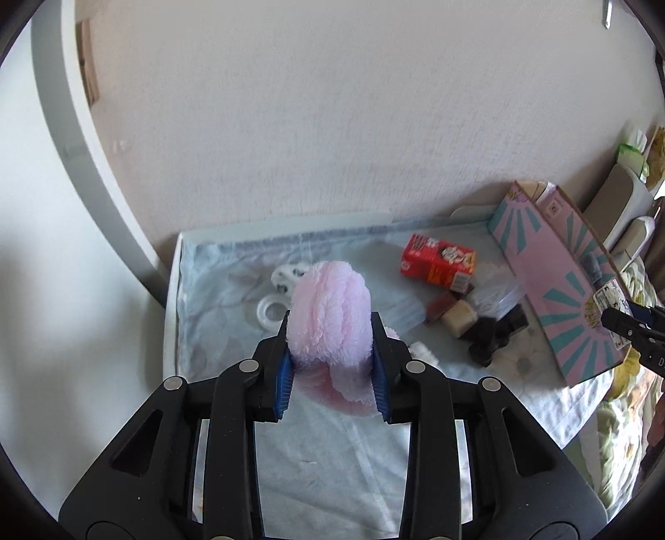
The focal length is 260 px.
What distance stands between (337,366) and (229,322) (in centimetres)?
17.7

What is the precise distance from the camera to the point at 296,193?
10.42 inches

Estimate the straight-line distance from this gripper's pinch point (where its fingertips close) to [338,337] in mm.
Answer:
37

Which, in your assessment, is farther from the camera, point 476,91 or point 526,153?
point 526,153

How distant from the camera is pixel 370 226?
32.4 cm

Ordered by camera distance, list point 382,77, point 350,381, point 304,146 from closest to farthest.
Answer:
point 350,381 → point 382,77 → point 304,146

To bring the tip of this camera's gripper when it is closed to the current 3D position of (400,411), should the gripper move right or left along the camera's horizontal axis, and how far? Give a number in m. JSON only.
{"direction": "right", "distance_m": 0.021}

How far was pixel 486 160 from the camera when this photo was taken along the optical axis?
0.267 metres

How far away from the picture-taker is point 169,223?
0.801 feet

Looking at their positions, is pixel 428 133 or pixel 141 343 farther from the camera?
pixel 428 133

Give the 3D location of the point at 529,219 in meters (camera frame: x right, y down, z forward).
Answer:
(0.264, -0.057, 0.266)

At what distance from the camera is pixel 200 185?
0.223 meters

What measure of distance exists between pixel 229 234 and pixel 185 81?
183 millimetres

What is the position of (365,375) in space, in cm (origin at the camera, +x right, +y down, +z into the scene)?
(1.3, 4.6, 9.5)

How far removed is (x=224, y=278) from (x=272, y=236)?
0.077m

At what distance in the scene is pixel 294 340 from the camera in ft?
0.317

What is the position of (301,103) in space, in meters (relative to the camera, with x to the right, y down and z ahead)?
(-0.027, -0.134, 0.185)

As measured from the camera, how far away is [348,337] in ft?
0.311

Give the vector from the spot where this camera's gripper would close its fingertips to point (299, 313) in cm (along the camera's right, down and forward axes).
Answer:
(-1.4, -1.4, -2.8)

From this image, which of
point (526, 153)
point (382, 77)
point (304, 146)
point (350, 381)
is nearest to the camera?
point (350, 381)

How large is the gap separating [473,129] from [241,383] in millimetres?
306

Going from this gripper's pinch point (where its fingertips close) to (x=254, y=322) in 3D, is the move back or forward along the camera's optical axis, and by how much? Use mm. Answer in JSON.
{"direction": "forward", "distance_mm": 108}

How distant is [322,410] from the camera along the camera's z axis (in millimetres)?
194

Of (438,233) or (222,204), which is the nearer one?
(222,204)

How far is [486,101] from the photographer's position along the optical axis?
19.5 centimetres

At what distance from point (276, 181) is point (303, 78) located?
0.109 metres

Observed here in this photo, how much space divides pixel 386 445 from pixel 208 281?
243 millimetres
